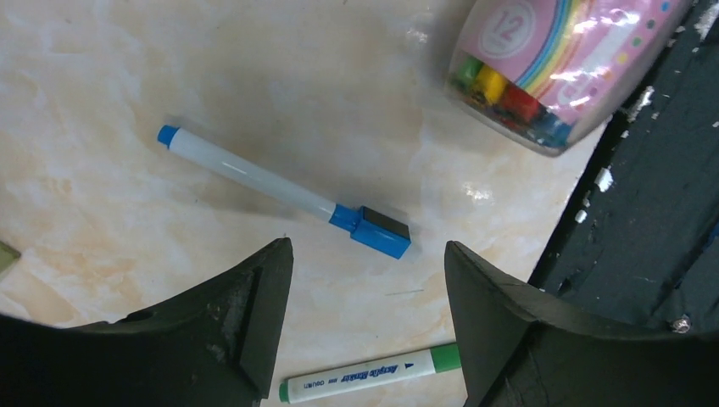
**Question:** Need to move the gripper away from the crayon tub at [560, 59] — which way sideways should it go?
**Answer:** left

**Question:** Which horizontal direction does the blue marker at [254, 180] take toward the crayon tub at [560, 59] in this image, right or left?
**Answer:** right

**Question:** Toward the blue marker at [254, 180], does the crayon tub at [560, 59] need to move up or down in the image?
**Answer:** down

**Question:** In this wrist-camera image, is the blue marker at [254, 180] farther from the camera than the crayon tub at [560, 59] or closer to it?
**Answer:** farther

